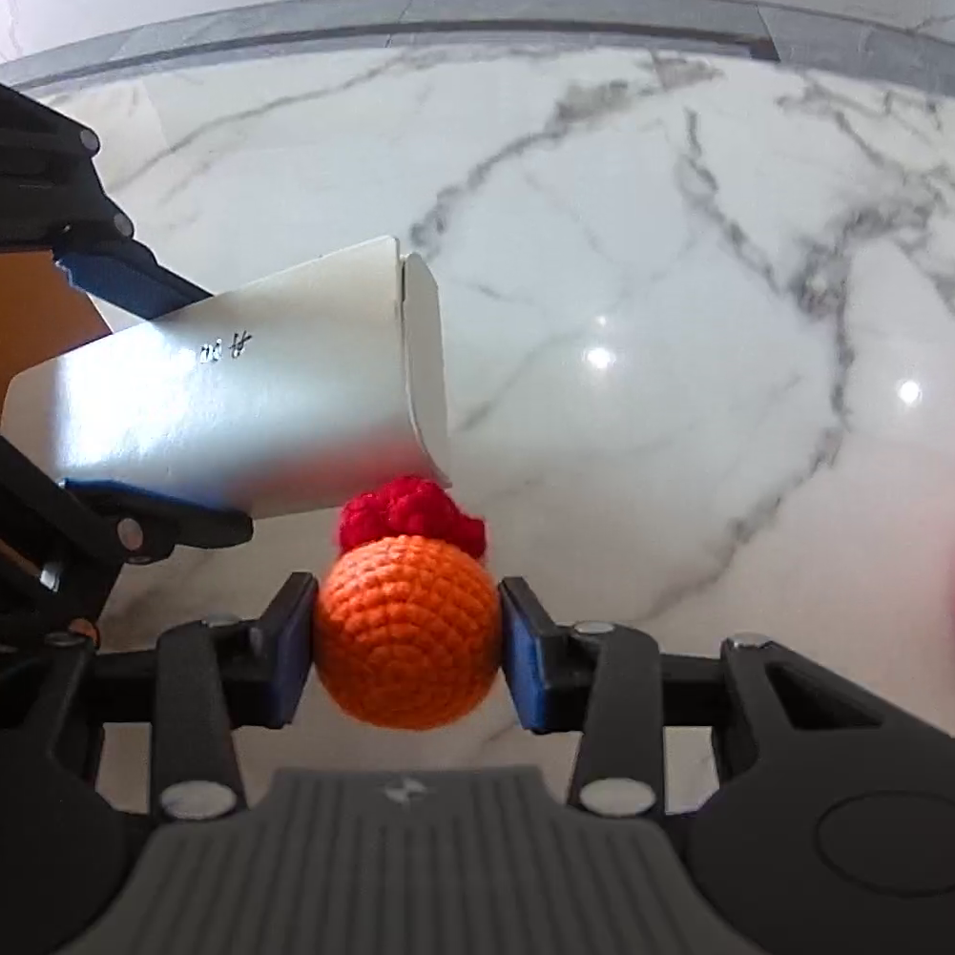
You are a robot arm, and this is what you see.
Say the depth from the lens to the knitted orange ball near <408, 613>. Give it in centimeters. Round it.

Around 11 cm

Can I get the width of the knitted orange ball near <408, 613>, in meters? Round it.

Around 0.03 m

